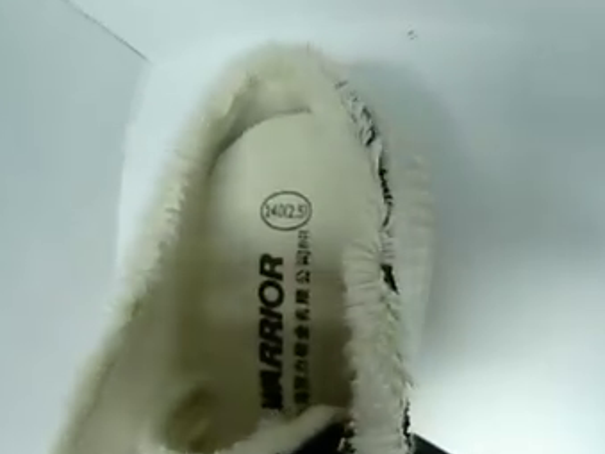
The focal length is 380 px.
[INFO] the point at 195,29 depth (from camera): 16 cm
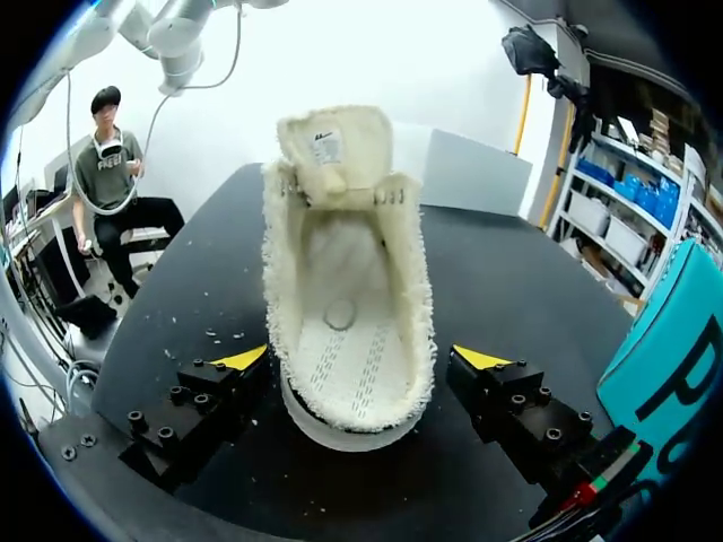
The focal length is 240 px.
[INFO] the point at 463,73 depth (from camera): 118 cm
